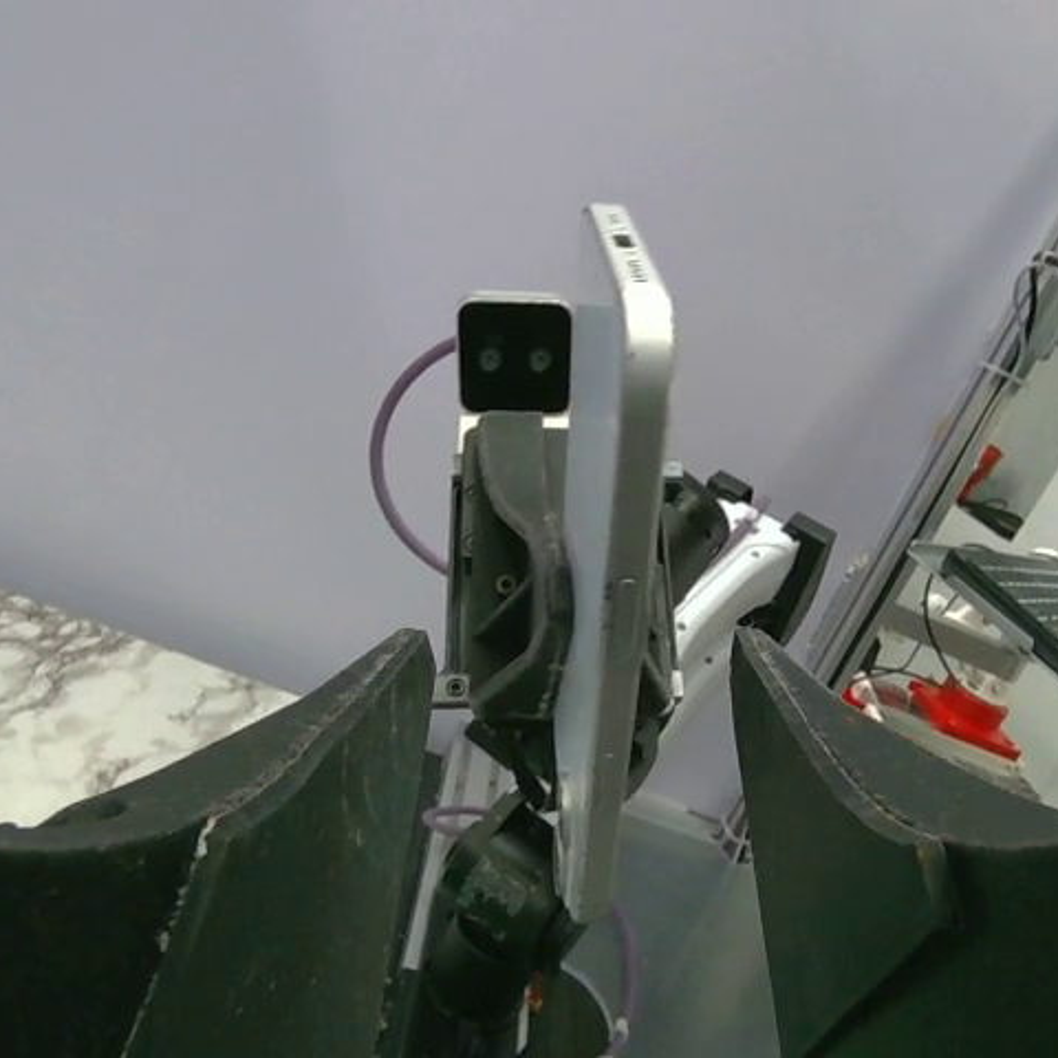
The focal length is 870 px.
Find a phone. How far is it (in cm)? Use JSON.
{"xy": [624, 351], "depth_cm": 12.1}
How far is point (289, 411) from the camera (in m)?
0.733
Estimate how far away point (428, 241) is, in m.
0.693
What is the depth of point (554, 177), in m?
0.683
